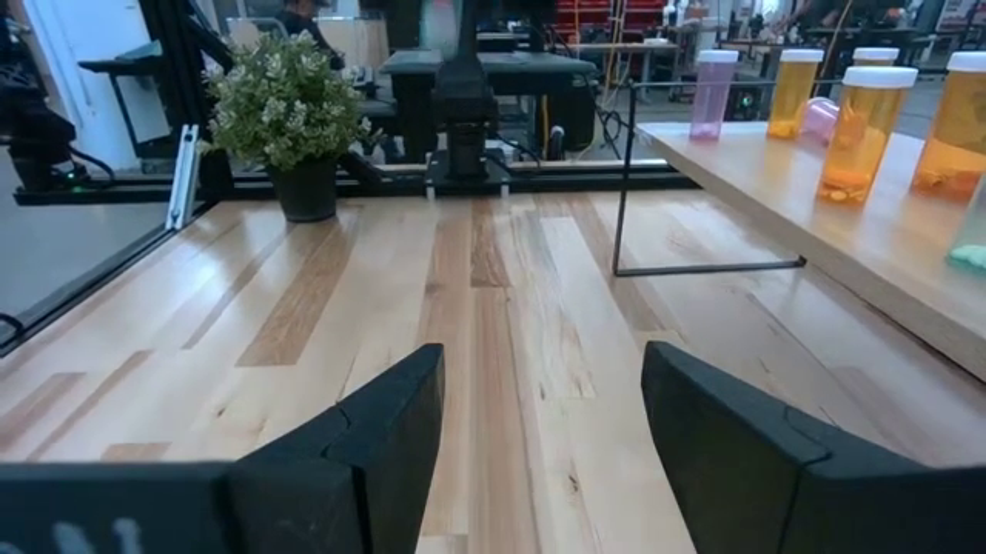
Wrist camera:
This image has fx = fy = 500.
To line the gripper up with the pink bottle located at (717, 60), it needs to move 14.5 cm to the right.
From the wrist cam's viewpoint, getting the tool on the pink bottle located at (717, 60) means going up.
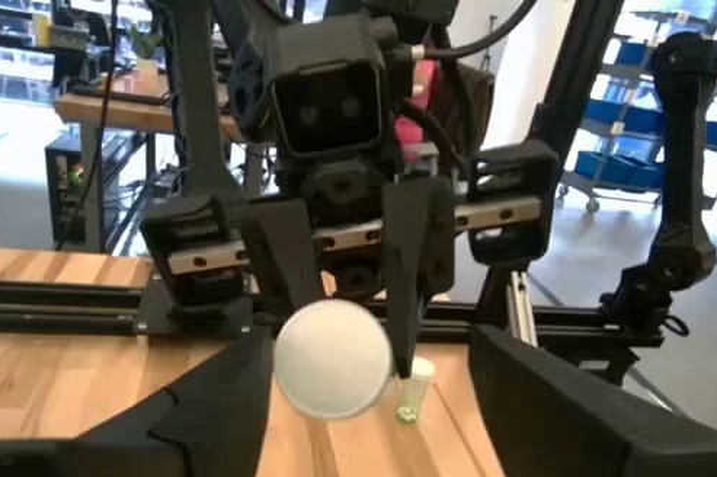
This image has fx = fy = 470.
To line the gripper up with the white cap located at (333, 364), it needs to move 0.9 cm to the left.
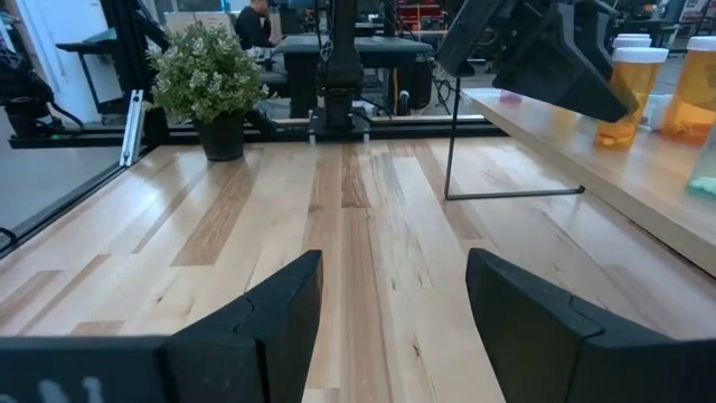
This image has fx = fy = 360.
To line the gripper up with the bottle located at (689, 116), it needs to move 22.2 cm to the right.
